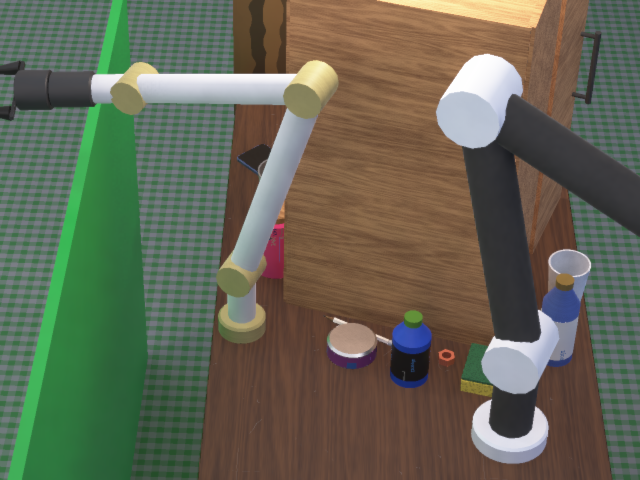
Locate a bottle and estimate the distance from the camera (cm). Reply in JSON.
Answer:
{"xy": [563, 316], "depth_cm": 275.1}

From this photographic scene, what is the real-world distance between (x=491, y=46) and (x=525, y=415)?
58.3cm

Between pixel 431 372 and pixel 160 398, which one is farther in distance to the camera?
pixel 160 398

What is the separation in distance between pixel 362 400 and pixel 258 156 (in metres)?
0.68

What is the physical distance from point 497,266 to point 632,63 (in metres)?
2.75

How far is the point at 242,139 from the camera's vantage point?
3303mm

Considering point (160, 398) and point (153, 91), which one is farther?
point (160, 398)

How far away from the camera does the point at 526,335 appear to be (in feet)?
8.25

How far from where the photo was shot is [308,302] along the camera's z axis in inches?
114.73

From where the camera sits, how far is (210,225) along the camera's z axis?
4.40 meters

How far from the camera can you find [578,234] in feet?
14.47

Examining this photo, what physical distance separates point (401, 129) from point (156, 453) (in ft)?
4.64

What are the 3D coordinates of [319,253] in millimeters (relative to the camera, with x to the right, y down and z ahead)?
(-1, 23, 2836)

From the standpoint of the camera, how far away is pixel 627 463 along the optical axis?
3.78 m

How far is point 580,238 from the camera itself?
439.7 centimetres

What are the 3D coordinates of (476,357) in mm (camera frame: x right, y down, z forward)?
(261, 196, 2790)

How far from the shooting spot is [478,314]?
2.81 m

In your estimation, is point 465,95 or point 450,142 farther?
point 450,142
